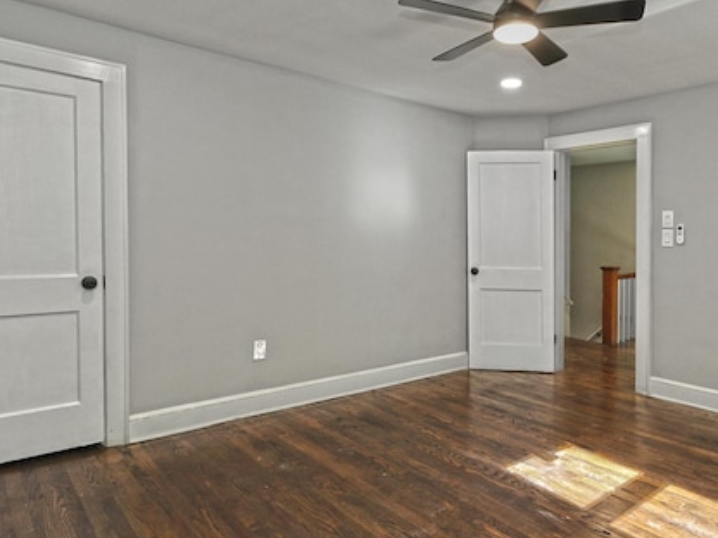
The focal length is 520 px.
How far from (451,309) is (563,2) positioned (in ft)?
9.85

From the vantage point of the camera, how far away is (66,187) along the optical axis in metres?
3.15

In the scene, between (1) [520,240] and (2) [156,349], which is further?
(1) [520,240]

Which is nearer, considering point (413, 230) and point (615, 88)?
point (615, 88)

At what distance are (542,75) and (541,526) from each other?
2.98 metres

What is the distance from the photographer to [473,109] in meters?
4.77

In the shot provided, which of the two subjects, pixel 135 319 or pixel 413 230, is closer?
pixel 135 319

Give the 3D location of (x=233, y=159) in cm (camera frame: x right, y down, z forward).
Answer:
(-85, -76, 369)

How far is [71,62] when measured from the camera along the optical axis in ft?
10.2

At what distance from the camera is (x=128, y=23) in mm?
3185

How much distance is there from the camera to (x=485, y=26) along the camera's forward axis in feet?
9.51

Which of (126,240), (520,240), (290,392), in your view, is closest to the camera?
(126,240)

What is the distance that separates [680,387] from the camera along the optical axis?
3907mm

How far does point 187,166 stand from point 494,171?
9.22ft

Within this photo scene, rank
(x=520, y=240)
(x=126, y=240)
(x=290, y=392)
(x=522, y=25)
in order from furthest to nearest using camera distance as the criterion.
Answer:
(x=520, y=240) → (x=290, y=392) → (x=126, y=240) → (x=522, y=25)

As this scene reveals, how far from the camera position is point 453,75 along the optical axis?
3753 millimetres

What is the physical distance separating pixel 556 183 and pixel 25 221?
4.14 m

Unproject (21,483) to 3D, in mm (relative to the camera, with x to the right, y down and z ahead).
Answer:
(-1699, 1091, 2876)

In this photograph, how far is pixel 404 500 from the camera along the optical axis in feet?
8.31

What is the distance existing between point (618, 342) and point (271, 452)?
5.01m

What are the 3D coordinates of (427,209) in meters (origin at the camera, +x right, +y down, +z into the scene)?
(0.65, -0.56, 4.79)

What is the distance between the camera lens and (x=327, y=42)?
3.27 m

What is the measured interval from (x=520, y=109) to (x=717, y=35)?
1998 mm
